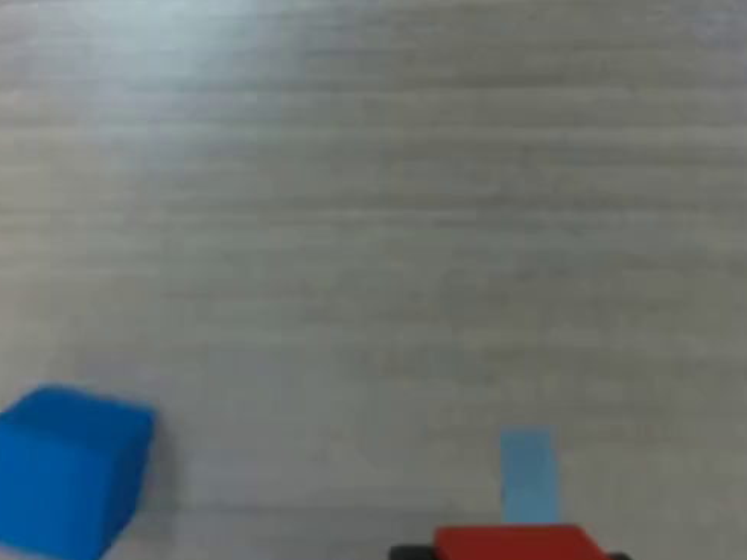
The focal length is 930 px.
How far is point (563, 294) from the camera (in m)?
0.182
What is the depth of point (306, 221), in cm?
18.5
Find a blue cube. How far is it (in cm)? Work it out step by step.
Pixel: (64, 461)
Edge pixels: (40, 554), (81, 391)
Size in the image = sqrt((81 - 40)^2 + (554 - 391)^2) = 168 px
True size ≈ 3.4 cm
Depth = focal length * true size / size in the image = 930 * 3.4 / 168 = 18.8 cm
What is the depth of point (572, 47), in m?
0.172
